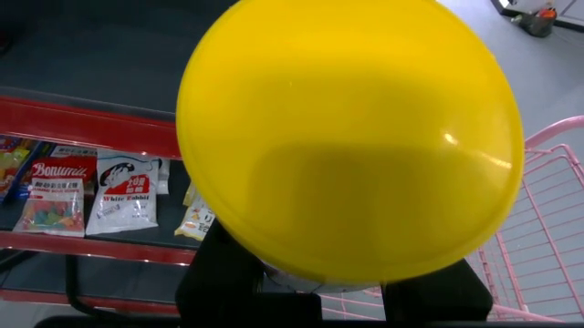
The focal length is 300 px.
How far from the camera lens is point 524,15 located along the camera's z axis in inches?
102.74

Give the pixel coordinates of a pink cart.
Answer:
[547, 237]

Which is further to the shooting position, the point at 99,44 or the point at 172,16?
the point at 172,16

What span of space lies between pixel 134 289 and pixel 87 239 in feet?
1.242

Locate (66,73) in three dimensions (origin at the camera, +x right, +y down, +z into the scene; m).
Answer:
(-0.227, -0.093, 0.303)

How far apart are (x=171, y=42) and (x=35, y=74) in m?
0.142

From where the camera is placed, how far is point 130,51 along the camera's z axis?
34.3 cm

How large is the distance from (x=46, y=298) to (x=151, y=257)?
52.5 cm

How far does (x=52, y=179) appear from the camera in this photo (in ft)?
2.032

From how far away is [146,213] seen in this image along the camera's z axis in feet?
2.088

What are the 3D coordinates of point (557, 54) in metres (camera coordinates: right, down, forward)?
(2.276, -0.938, 2.533)

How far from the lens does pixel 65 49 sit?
32.5cm

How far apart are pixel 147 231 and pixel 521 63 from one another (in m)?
2.913

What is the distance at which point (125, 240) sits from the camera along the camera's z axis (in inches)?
24.39

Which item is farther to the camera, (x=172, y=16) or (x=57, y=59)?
(x=172, y=16)

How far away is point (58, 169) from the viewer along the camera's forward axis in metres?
0.634

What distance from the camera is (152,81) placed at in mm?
319

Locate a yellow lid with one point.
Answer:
(351, 137)

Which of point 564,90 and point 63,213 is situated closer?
point 63,213
